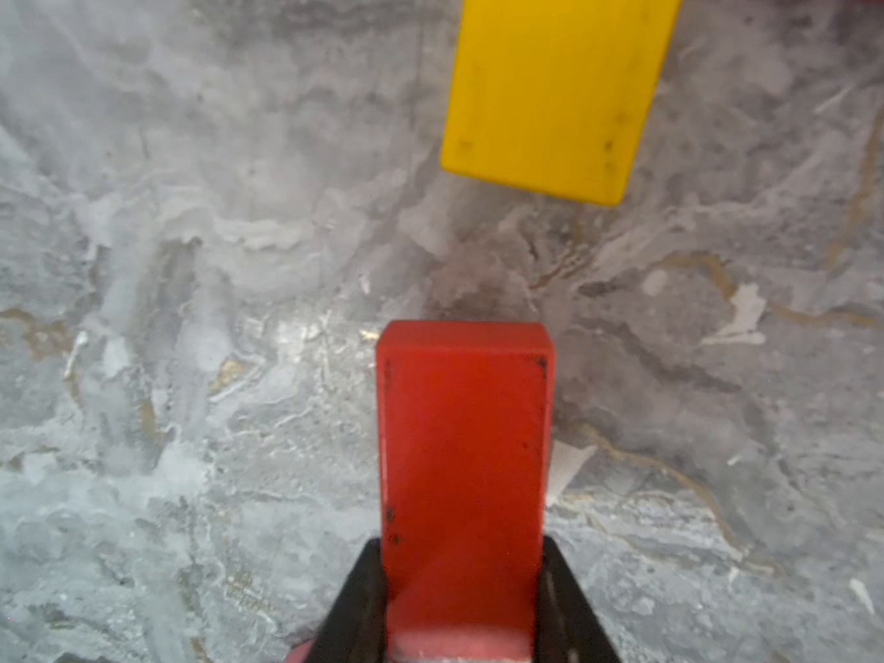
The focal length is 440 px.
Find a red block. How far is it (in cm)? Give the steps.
Location: (463, 379)
Endpoints: (380, 488), (543, 492)
Size in the image = √((543 - 380)² + (492 - 488)²) = 163 px
Real size ≈ 2.7 cm
Depth = focal length × real size / size in the image = 440 × 2.7 / 163 = 7.3 cm
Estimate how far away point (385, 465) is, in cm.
7.3
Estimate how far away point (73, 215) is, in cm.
9.3
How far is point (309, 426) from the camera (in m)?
0.108
